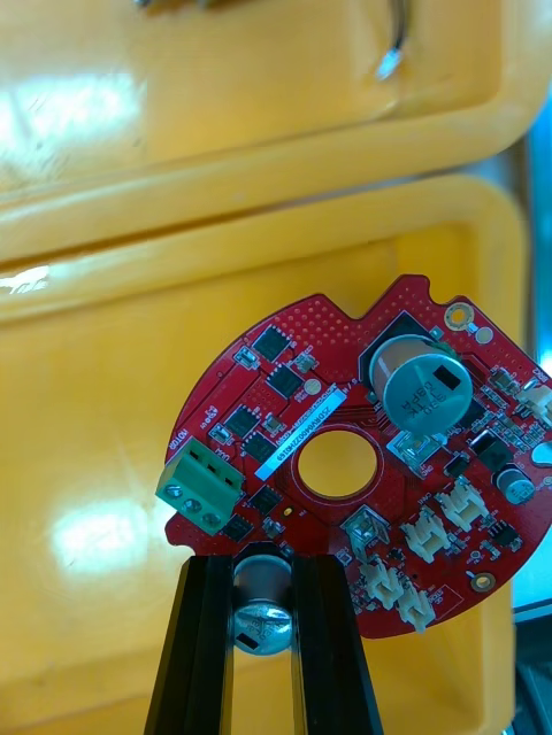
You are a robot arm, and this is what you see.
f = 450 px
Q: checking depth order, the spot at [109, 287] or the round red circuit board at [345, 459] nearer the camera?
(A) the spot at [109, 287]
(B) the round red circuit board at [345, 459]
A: (A) the spot at [109, 287]
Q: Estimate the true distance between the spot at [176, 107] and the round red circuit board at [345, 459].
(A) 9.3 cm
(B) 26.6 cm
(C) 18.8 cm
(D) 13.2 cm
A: (C) 18.8 cm
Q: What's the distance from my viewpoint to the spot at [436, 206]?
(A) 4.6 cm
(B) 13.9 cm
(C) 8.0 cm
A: (B) 13.9 cm
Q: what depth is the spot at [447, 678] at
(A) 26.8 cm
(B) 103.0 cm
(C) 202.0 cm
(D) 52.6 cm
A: (A) 26.8 cm
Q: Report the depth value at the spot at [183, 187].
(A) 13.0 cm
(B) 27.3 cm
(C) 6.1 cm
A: (A) 13.0 cm
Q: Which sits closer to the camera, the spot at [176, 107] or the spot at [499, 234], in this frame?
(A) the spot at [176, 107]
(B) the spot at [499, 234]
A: (B) the spot at [499, 234]
